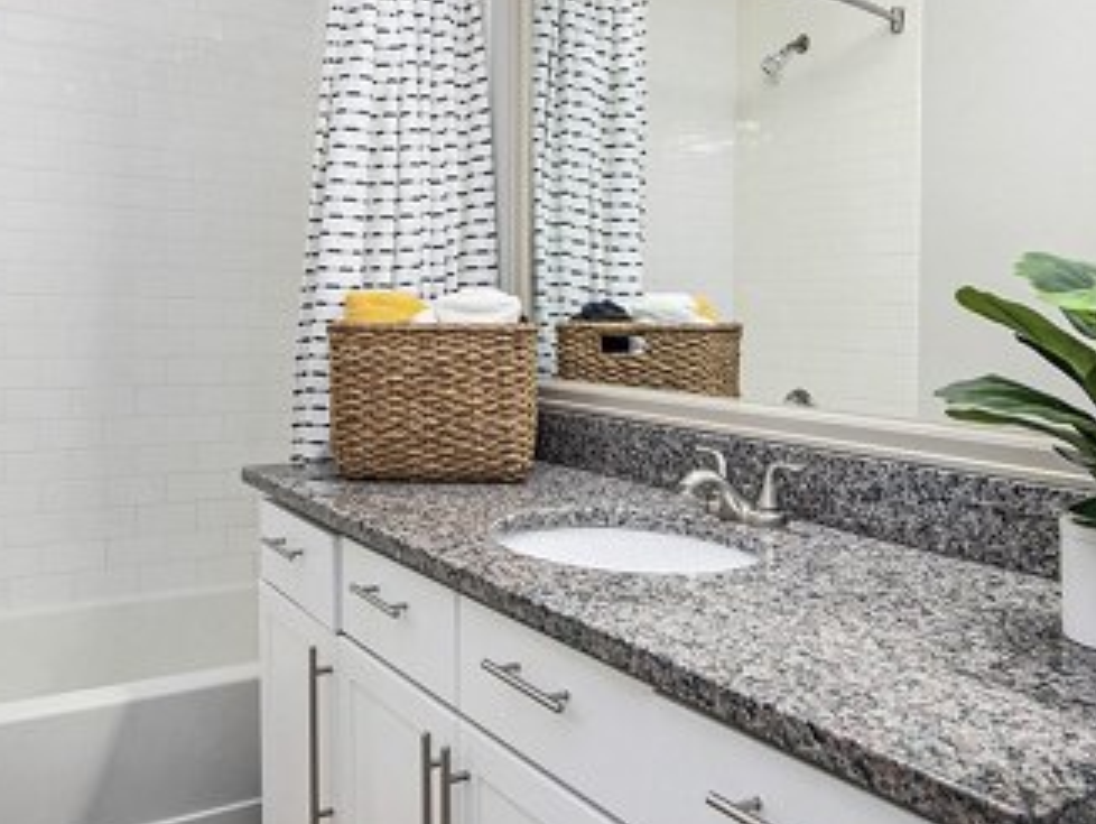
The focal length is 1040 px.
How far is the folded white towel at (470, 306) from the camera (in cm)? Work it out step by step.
Opposite edges: (429, 305), (522, 305)
Real size ≈ 16.5 cm
Size in pixels = 522 - 429 = 93 px
Depth = focal length * real size / size in pixels = 1040 * 16.5 / 93 = 184.5 cm
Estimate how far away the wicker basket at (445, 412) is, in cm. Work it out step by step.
Opposite edges: (328, 402), (538, 402)
Real size ≈ 36.5 cm
Size in pixels = 538 - 328 = 210 px
Depth = focal length * real size / size in pixels = 1040 * 36.5 / 210 = 180.8 cm
